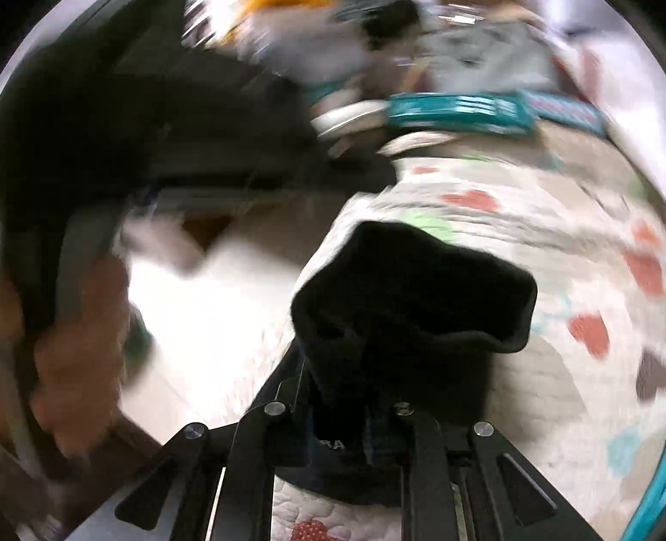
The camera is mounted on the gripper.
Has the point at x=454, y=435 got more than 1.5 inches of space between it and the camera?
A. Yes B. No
A
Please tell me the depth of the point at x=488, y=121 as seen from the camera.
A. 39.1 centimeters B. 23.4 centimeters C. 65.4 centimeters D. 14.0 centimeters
A
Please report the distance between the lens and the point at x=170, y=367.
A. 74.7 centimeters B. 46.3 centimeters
A
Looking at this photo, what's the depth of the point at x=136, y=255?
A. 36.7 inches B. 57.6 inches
B
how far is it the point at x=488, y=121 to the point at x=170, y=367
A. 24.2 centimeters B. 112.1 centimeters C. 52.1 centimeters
B
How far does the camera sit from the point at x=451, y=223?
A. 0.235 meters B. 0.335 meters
B
